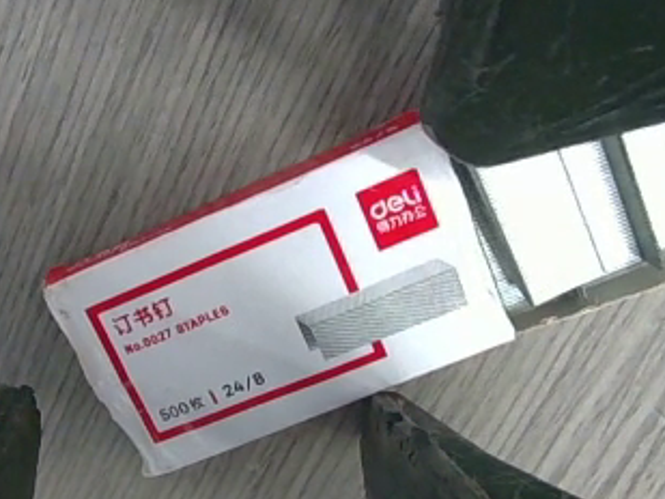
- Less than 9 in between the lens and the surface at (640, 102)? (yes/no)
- yes
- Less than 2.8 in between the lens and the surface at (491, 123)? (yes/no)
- no
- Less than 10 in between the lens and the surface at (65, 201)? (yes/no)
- yes
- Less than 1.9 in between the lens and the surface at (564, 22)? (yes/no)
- no
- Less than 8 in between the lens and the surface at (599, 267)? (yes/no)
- yes
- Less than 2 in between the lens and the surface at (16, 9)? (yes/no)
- no
